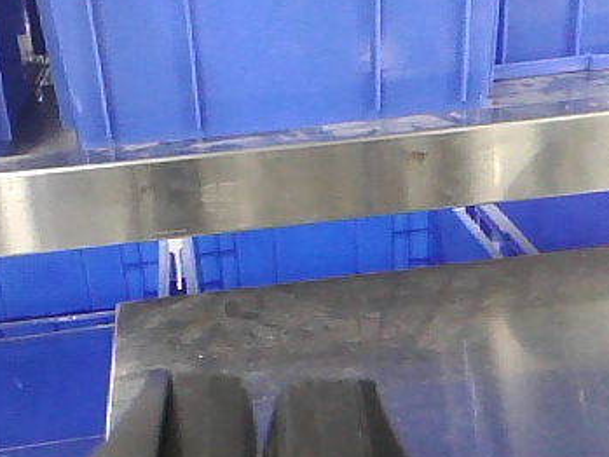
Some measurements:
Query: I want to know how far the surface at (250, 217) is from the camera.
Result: 0.593m.
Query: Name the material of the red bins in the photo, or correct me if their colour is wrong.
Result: The bins are blue, not red; they look like plastic.
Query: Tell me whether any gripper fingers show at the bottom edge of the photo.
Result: Yes, two dark fingers.
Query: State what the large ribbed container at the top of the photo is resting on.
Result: A shiny metal shelf.
